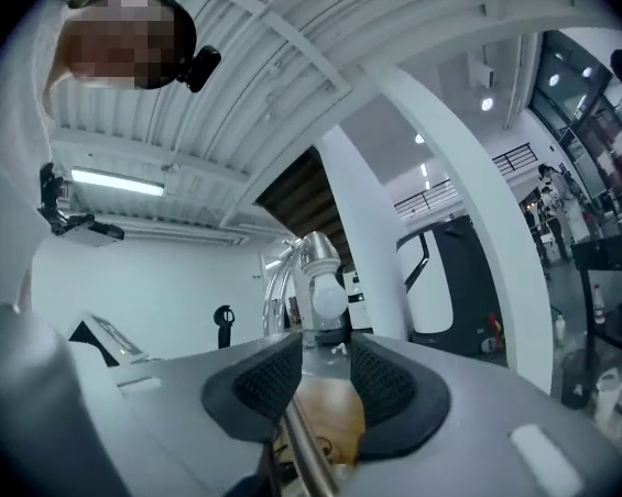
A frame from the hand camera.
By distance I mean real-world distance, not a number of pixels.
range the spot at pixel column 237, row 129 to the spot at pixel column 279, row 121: 0.46 meters
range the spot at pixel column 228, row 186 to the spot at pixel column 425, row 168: 6.24 meters
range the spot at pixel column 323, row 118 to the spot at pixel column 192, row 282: 3.04 meters
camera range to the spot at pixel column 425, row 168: 4.87 meters
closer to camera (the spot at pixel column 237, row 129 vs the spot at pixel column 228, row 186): the spot at pixel column 237, row 129
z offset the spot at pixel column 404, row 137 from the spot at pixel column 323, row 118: 2.47 meters
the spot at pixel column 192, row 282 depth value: 2.53 meters
